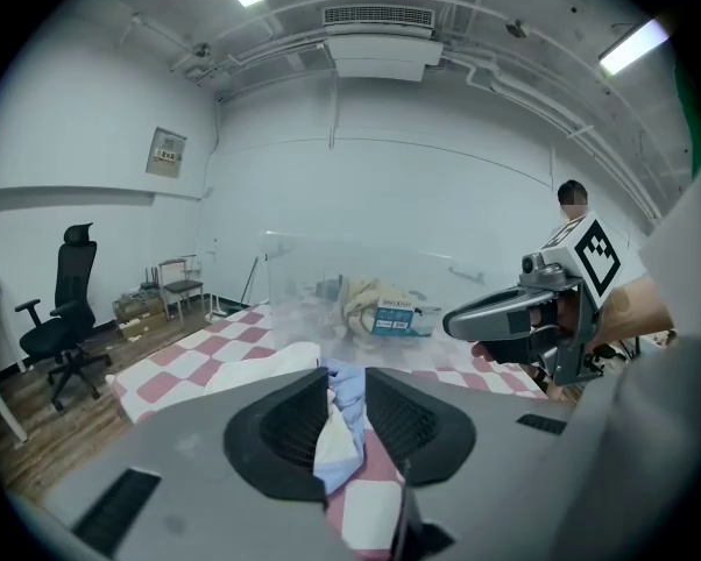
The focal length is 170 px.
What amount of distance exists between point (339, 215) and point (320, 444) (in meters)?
1.78

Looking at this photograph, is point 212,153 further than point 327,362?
Yes

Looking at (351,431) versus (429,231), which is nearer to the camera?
(351,431)

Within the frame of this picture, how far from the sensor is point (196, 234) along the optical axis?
1949 mm

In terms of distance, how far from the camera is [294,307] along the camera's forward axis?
1.053ft

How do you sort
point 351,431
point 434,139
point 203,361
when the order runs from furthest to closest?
1. point 434,139
2. point 203,361
3. point 351,431

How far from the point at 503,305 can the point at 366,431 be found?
27.1cm

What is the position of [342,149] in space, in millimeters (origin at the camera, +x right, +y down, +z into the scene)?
(-74, -1363, 1584)

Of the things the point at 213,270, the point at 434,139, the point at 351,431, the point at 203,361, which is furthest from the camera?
the point at 213,270

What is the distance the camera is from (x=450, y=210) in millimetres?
1536

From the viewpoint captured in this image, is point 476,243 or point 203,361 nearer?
point 203,361

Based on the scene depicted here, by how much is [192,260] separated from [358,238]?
2.24 metres

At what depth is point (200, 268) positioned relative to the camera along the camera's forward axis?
208.5 centimetres

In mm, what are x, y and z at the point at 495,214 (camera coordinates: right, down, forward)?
(1489, -680, 1455)

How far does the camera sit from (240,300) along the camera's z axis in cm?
210.5

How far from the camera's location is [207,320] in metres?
1.67

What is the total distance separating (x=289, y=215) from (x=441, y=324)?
186.5 centimetres

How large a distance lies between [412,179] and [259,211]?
1.72 m

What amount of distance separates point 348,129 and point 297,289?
2024 millimetres

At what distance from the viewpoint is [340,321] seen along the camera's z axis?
342mm

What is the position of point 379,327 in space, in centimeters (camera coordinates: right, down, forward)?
(6.0, 9.9, 35.9)

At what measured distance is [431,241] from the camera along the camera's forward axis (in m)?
1.63

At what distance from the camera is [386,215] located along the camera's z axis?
165.2cm
